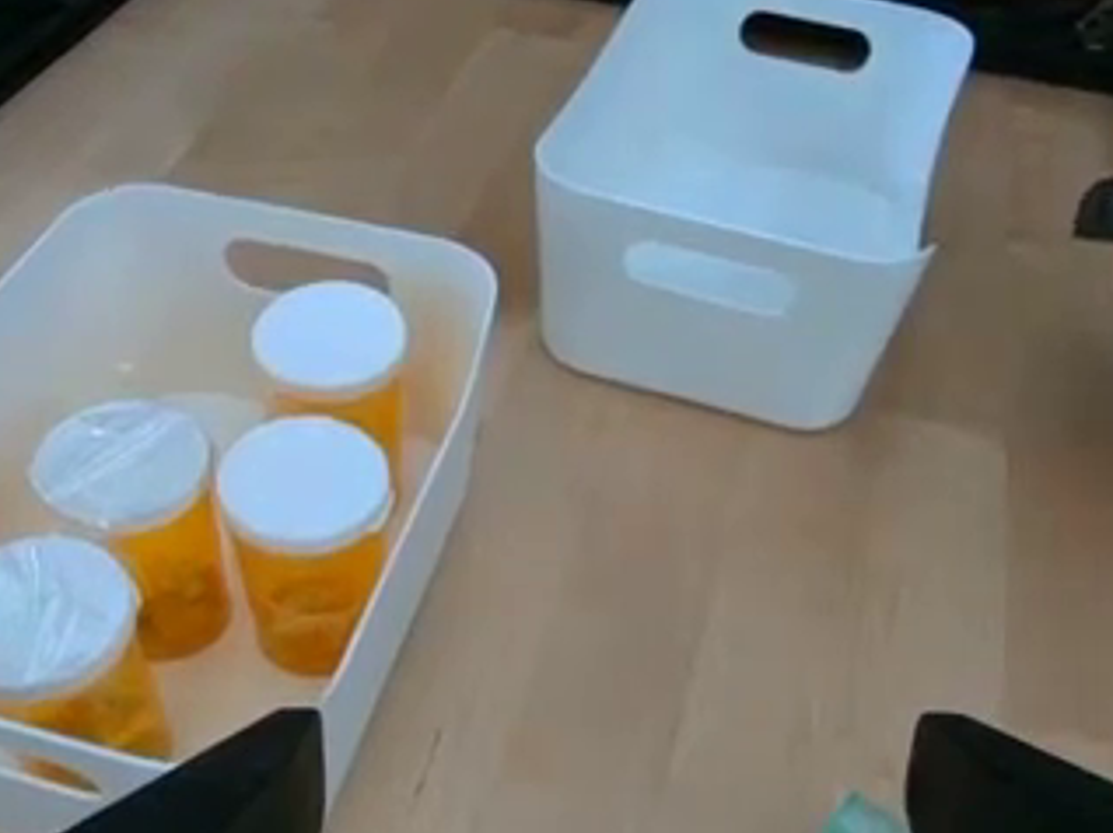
Question: To centre the bottle seen at (124, 463) in a zoomed-in view, which direction should the view window pan, right or left?
1. right
2. left
Answer: 2.

Question: If the image is rotated 180 degrees, which side of the bottle seen at (124, 463) does the white cap seen at (302, 488) end up on: right or left?
1. left
2. right
Answer: 1.

Question: Drag the white bin seen at (736, 159) horizontally toward the nearest side edge of the frame. Which of its sides is at the front, left or right?
1. left
2. right
Answer: 2.

